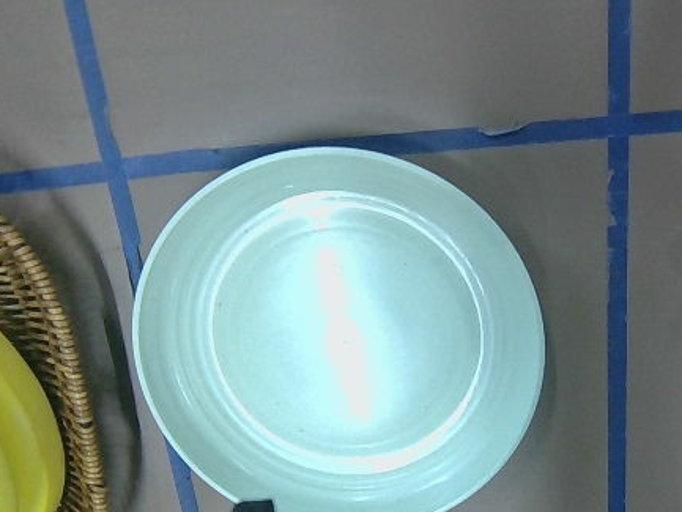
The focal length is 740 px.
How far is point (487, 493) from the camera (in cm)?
40.5
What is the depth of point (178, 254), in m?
0.342
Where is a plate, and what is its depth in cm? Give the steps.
Pixel: (337, 339)
Edge pixels: (133, 341), (545, 341)
Size in the image = 545 - 133 = 412 px
True size ≈ 19.7 cm
Distance from the camera = focal length × true size / size in the image = 740 × 19.7 / 412 = 35.4 cm
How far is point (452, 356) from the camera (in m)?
0.369
